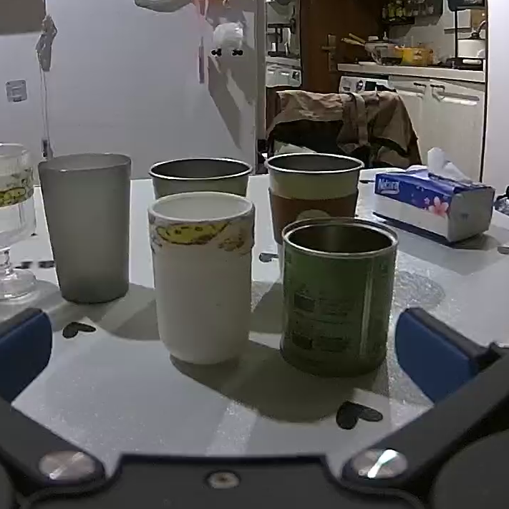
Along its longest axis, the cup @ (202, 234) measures 4 in.
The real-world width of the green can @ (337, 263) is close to 3 in.
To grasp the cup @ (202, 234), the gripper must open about 2 in.
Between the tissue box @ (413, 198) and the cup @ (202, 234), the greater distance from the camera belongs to the tissue box.
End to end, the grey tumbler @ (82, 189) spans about 5 in.
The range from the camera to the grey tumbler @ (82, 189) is 15 in.
